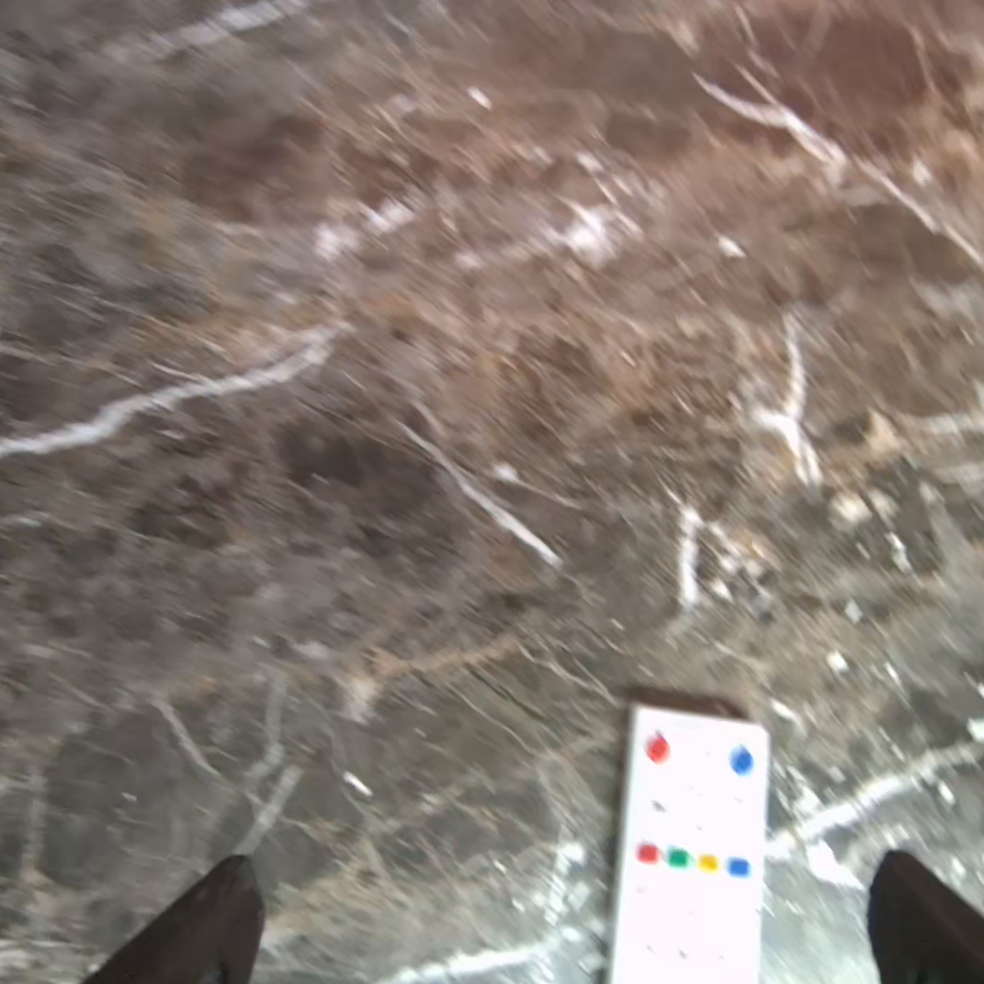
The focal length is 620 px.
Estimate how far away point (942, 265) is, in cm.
28.4
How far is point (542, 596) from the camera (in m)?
0.249
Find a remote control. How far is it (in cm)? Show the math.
Position in the image: (684, 967)
Endpoints: (615, 903), (759, 915)
Span in pixels = sqrt((759 - 615)^2 + (915 - 903)^2) = 144 px
Real span ≈ 5.0 cm
Distance from the camera = focal length * real span / span in pixels = 620 * 5.0 / 144 = 21.5 cm
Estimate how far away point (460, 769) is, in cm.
23.6
